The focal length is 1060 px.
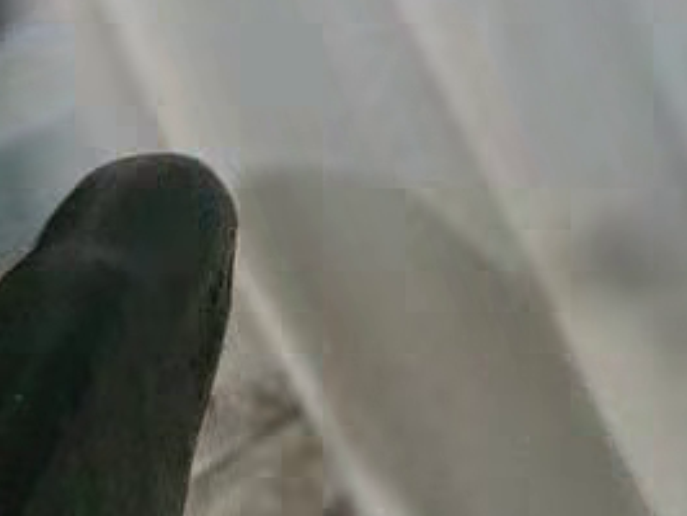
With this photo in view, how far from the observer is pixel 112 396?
0.072m

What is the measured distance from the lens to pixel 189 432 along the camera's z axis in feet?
0.306

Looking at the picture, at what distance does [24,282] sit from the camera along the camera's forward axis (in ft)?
0.253

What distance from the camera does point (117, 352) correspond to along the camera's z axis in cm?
7.3

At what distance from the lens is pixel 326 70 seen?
118mm

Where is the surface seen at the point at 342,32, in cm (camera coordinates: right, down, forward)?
(0.0, -2.5, 11.6)

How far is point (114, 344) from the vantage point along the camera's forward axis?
0.238ft

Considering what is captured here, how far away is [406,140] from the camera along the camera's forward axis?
0.383 feet

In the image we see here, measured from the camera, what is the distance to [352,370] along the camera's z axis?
0.131m

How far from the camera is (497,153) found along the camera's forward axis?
0.384ft

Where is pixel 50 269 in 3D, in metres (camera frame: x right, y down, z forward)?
(-0.020, 0.001, 0.078)
